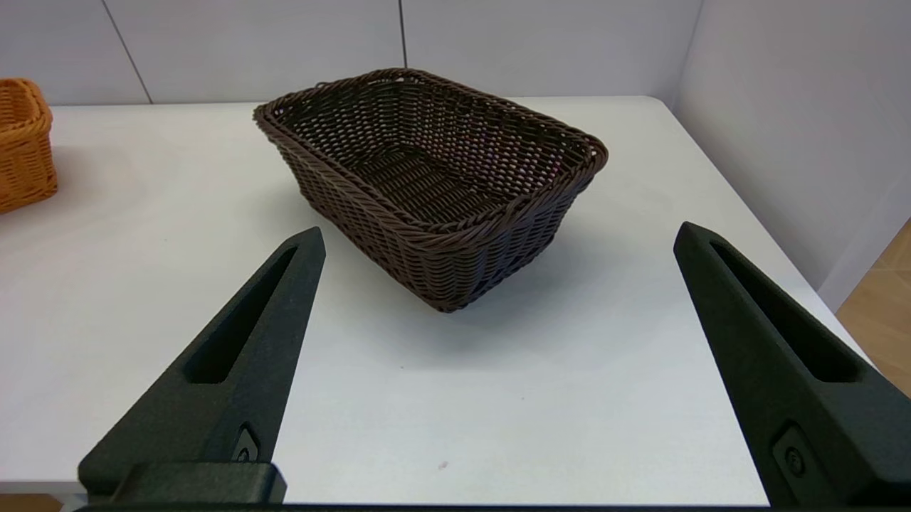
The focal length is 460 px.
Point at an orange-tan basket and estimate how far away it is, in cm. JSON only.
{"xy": [25, 142], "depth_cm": 47.0}
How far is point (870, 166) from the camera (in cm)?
36.7
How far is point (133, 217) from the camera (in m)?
0.486
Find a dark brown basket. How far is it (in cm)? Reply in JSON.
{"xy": [426, 164], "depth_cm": 52.1}
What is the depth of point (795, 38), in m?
0.446
